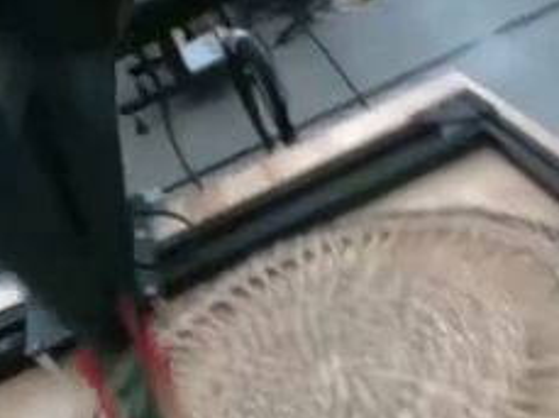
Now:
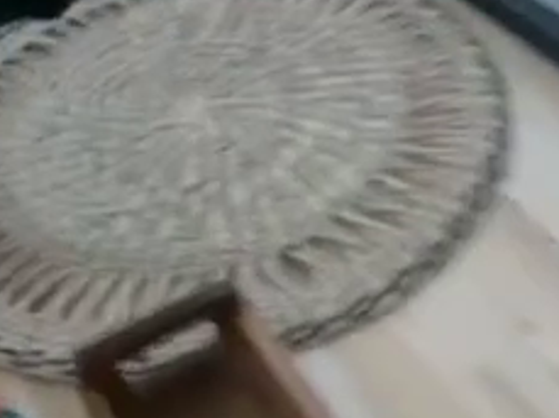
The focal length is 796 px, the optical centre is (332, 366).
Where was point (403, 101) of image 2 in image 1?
[524, 362]
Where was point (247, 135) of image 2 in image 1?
[373, 398]
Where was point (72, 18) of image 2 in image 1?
[254, 276]
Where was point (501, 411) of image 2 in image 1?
out of view
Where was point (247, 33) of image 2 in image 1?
[395, 288]
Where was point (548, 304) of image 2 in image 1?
out of view
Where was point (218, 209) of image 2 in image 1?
out of view
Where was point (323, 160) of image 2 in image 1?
out of view
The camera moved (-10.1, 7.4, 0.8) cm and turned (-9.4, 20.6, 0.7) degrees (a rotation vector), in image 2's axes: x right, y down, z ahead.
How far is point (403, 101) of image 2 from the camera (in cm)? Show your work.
Match in image 1: (524, 362)
Lens distortion: small
With the camera's turn undone = (524, 362) rotated by (9.4, -20.6, -0.7) degrees = (233, 230)
Parallax in x = 233 - 403 = -170 px
Pixels from centre = 233 - 332 = -99 px
Depth = (focal length × move right - pixels from centre × move ahead) / parallax = (796 × (-10.1) - (-99) × 0.8) / (-170) = (-8039.6 - (-79.2)) / (-170) = -7960.4 / (-170) = 46.8 cm
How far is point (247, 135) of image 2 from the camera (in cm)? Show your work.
Match in image 1: (373, 398)
Lens distortion: small
With the camera's turn undone = (373, 398) rotated by (9.4, -20.6, -0.7) degrees = (77, 265)
Parallax in x = 77 - 247 = -170 px
Pixels from centre = 77 - 332 = -255 px
Depth = (focal length × move right - pixels from centre × move ahead) / parallax = (796 × (-10.1) - (-255) × 0.8) / (-170) = (-8039.6 - (-204)) / (-170) = -7835.6 / (-170) = 46.1 cm
